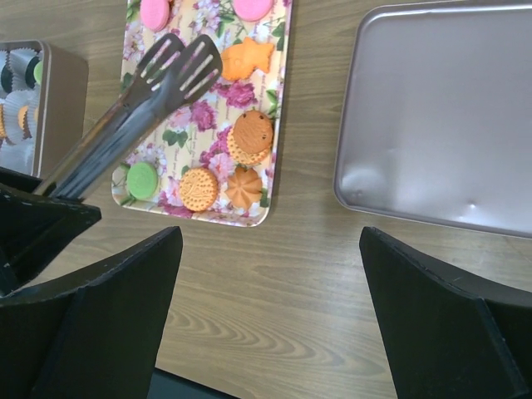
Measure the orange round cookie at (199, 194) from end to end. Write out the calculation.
Real span ≈ 4.7 cm
Endpoints: (199, 168), (199, 211)
Span in pixels = 211 - 168 = 43 px
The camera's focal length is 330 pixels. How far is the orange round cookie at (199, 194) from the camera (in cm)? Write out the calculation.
Distance from the camera = focal length * real span / span in pixels = 330 * 4.7 / 43 = 36.1 cm
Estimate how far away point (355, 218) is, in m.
0.305
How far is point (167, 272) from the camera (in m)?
0.128
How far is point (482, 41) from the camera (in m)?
0.261
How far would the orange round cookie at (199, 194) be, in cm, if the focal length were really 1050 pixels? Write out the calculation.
Distance from the camera = focal length * real span / span in pixels = 1050 * 4.7 / 43 = 114.8 cm
